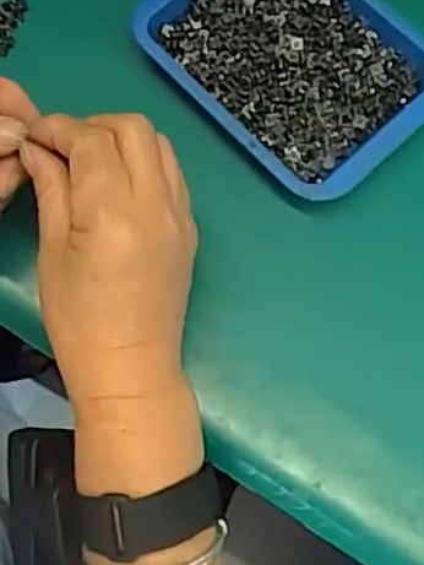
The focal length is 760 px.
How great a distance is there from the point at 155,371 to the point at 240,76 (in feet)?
0.610

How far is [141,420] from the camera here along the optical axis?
0.314m

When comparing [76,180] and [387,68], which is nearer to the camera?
[76,180]

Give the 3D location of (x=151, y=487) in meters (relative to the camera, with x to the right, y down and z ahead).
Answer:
(-0.025, 0.082, 0.313)

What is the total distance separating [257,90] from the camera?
0.415 metres

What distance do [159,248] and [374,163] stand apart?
0.506ft

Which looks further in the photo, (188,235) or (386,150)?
(386,150)

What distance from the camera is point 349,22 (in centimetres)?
42.5

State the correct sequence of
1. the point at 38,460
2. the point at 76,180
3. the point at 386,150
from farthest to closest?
the point at 386,150
the point at 38,460
the point at 76,180

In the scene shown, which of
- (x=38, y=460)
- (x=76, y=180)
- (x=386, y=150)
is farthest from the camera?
(x=386, y=150)

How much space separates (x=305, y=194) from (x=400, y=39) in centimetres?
11.3

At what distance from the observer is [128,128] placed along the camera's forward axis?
311 mm

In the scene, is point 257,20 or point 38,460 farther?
point 257,20

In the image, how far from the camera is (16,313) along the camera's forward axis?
0.403 m

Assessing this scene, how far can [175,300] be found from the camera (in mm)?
322

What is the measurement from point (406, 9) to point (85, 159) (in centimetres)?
23.8

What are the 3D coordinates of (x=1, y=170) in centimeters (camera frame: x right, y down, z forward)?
(-9.8, -5.2, 34.3)

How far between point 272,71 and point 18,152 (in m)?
0.155

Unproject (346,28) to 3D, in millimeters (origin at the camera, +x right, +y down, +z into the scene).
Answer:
(76, -144, 424)

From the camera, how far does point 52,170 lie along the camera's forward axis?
1.058 ft

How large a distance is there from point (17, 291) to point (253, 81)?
0.173 metres

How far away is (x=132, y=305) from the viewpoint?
303 millimetres

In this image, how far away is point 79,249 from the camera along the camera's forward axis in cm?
29.6
